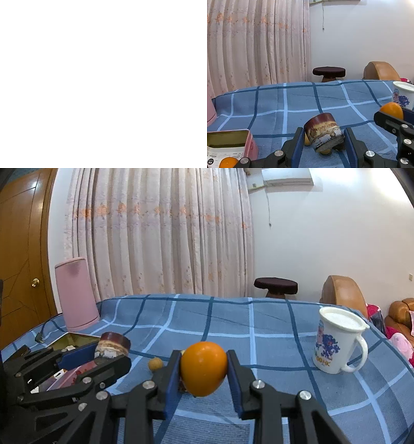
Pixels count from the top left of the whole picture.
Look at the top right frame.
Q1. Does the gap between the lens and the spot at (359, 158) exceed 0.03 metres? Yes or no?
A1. yes

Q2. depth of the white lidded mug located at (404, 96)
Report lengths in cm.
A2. 26.2

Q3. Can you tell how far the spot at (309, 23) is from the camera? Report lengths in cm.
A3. 247.6

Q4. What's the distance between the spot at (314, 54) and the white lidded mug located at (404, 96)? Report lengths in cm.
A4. 248.6

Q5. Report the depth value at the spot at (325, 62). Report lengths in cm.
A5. 262.4

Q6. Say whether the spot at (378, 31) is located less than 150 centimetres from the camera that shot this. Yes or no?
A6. no

